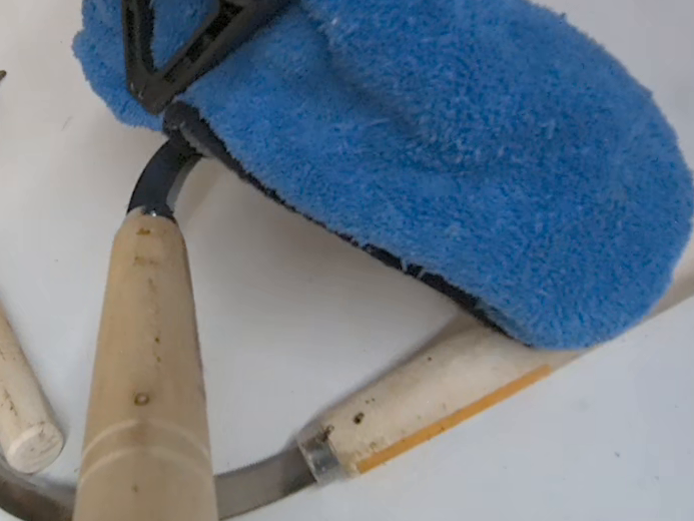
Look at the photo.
**From where this photo was taken, how far away is the point at x=419, y=379 (cm)?**
Approximately 22 centimetres

**Next: the point at x=222, y=110 or the point at x=513, y=17, which is closer to the camera?**
The point at x=513, y=17

**What's the distance to the point at x=583, y=484 from the camera position (cm)?**
Approximately 22 centimetres

**Find the depth of the point at x=221, y=51. I need it in cm.**
Approximately 22 centimetres

**Please report the distance between the lens and the point at x=45, y=234. I need it in cm.**
Approximately 31 centimetres

**At what distance from the camera does the point at x=456, y=98 appear (cm)?**
Approximately 18 centimetres

